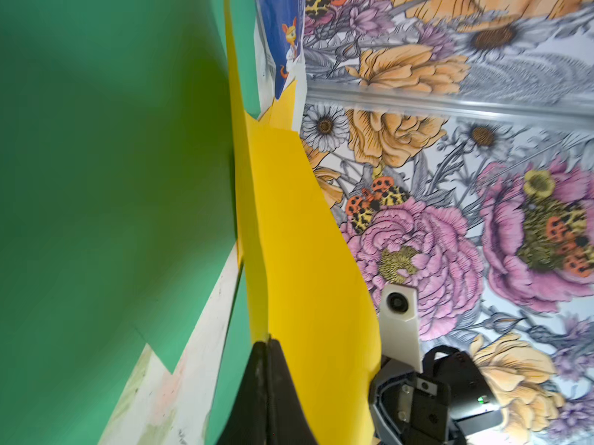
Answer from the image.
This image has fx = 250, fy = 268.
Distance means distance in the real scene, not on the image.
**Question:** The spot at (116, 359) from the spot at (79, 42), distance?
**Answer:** 13.3 cm

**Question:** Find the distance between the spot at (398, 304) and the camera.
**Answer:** 29.5 cm

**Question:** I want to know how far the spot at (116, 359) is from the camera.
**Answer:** 12.0 cm

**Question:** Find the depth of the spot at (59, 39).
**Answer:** 6.8 cm

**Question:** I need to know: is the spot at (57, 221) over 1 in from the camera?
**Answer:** Yes

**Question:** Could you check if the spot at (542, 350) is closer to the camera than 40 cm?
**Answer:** No

